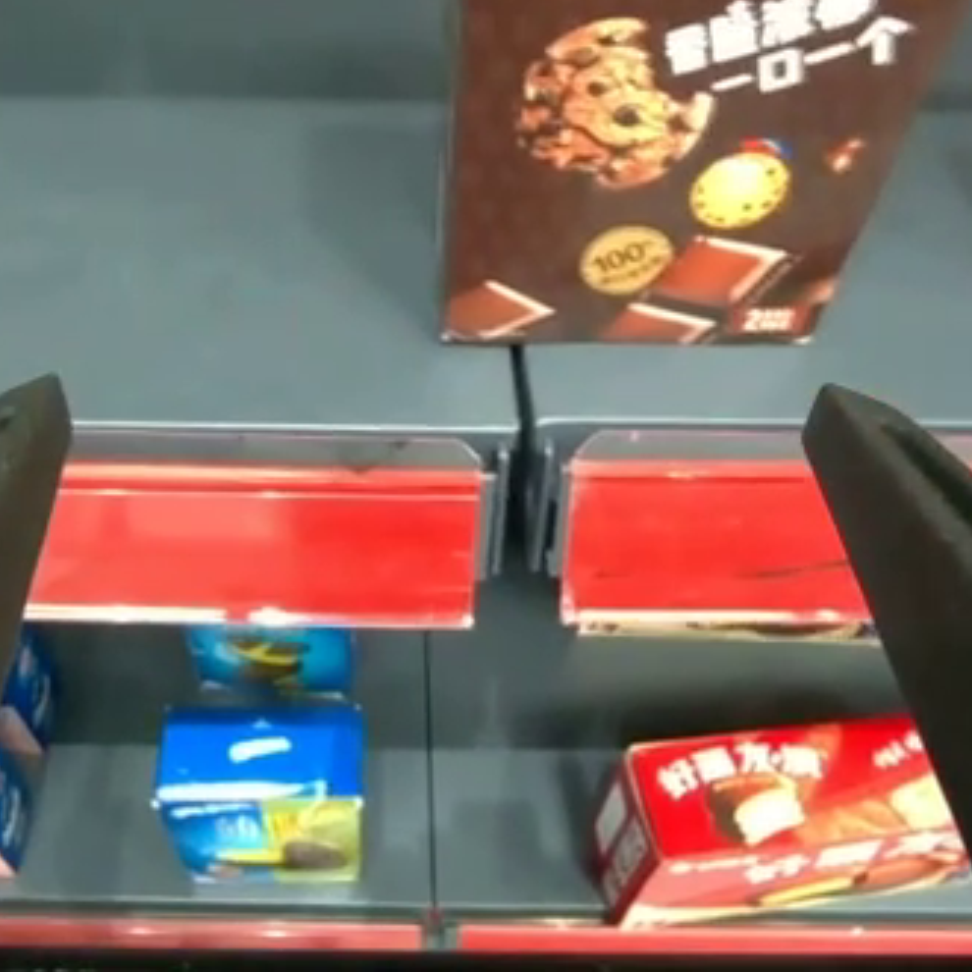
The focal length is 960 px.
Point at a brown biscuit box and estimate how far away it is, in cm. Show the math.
Pixel: (705, 45)
Edge pixels: (455, 128), (905, 128)
Size in the image = 905 − 455 = 450 px
True size ≈ 8.8 cm
Distance = focal length × true size ÷ size in the image = 960 × 8.8 ÷ 450 = 18.8 cm
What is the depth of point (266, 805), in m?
0.457
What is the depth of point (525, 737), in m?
0.608
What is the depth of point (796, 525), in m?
0.218
